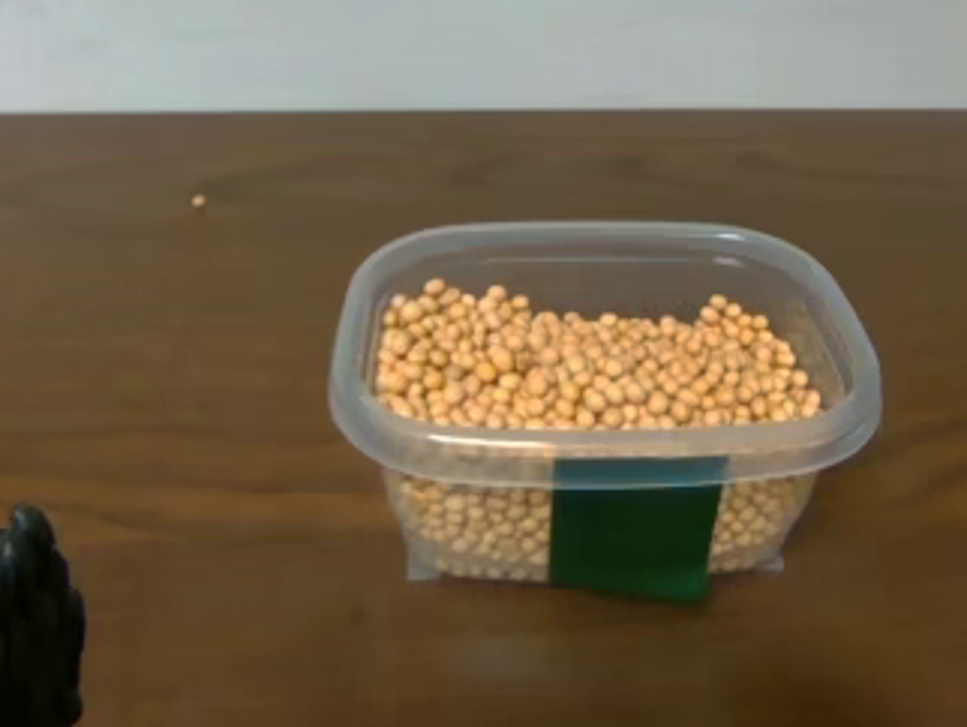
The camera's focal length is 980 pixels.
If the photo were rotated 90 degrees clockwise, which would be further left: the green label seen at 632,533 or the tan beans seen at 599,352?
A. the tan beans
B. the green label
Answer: B. the green label
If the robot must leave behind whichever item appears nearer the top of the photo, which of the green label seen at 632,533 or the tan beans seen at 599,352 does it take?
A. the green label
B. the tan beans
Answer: A. the green label
